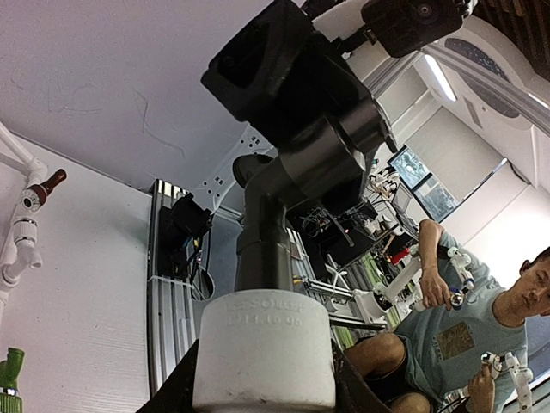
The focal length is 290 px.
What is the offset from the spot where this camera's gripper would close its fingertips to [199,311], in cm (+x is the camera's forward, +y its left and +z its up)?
(49.1, 14.4, -18.2)

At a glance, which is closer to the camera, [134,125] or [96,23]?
[96,23]

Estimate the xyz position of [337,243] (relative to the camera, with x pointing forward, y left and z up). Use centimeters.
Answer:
(276.6, -67.8, -41.1)

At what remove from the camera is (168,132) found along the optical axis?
67.4 centimetres

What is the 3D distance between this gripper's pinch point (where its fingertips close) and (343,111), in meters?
0.128

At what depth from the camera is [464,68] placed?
465 millimetres

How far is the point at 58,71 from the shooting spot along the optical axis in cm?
48.7

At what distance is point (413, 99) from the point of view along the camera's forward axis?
512.5 centimetres

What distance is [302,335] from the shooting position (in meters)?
0.063

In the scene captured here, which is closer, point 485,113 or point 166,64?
point 166,64

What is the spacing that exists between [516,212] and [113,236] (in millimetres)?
5070

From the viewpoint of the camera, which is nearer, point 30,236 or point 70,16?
point 30,236

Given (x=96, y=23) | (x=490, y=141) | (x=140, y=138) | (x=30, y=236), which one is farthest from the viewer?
(x=490, y=141)

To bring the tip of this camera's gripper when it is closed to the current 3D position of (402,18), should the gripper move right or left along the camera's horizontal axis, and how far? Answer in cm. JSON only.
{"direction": "right", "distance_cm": 7.2}

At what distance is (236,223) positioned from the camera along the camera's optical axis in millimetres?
912

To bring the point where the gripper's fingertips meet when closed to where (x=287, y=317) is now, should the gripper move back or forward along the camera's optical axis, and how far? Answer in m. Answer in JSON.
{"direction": "back", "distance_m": 0.028}

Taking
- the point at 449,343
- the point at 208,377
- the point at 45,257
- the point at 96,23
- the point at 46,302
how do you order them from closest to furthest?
the point at 208,377 < the point at 46,302 < the point at 45,257 < the point at 96,23 < the point at 449,343

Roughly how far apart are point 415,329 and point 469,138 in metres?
5.182

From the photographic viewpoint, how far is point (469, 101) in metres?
3.619

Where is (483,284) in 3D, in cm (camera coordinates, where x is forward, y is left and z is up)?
(80.3, -75.5, -28.9)

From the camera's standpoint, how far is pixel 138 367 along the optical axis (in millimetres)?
412

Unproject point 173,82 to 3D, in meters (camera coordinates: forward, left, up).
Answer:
(0.593, 0.210, 0.265)

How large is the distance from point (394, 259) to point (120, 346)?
13.586ft

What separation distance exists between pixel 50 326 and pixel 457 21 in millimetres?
586

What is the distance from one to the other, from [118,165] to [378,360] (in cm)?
94.3

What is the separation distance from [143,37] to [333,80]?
1.751ft

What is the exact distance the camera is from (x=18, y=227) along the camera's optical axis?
0.302 m
